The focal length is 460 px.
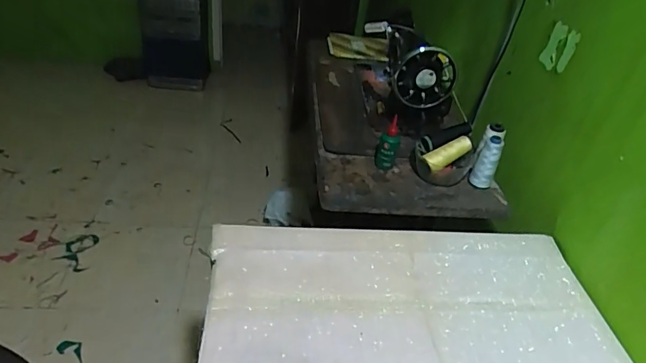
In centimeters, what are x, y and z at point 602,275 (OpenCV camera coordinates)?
(42.7, 14.4, 70.1)

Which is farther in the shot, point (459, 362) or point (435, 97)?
point (435, 97)

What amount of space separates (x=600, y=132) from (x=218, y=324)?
0.656m

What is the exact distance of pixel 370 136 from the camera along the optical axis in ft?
3.430

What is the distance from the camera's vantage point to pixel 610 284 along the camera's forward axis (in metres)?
0.683

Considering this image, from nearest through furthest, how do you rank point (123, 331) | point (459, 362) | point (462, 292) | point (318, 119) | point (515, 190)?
point (459, 362)
point (462, 292)
point (515, 190)
point (318, 119)
point (123, 331)

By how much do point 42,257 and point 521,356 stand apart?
1556 mm

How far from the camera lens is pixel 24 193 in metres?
1.762

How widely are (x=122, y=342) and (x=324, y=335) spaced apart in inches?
41.10

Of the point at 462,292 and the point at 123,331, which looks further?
the point at 123,331

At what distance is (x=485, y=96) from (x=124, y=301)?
50.03 inches

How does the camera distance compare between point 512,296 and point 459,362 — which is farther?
point 512,296

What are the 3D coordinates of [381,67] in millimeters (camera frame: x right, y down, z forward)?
(161, -312, 1253)

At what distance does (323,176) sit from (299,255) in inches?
9.19

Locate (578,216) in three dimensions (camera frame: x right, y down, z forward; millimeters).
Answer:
(428, 58, 766)

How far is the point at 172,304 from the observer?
5.021 ft

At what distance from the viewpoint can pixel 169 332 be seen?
145.7 cm

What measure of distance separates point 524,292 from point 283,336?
1.283 feet

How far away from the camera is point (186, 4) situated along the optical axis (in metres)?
2.252

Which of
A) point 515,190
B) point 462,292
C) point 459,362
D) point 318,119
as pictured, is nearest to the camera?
point 459,362

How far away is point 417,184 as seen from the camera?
0.928 metres

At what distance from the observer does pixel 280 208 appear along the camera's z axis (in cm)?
176.5

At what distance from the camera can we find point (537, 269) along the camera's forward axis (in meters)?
0.763
